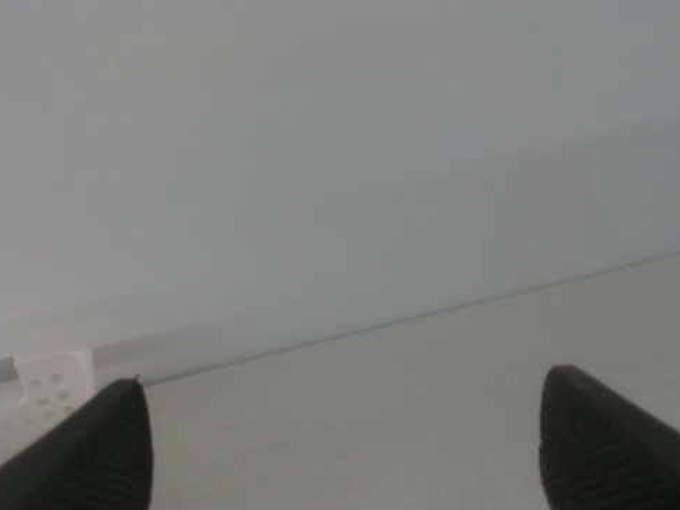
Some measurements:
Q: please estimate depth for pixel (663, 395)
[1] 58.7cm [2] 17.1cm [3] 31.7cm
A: 1
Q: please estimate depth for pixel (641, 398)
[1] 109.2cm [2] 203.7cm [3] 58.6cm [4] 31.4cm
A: 3
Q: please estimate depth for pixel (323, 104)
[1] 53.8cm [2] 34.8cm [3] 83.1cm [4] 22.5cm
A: 1
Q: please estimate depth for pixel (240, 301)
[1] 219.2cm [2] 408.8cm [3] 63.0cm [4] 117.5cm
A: 3
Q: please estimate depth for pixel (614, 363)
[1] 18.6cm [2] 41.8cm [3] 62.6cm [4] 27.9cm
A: 3
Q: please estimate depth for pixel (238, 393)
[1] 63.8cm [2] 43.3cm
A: 1
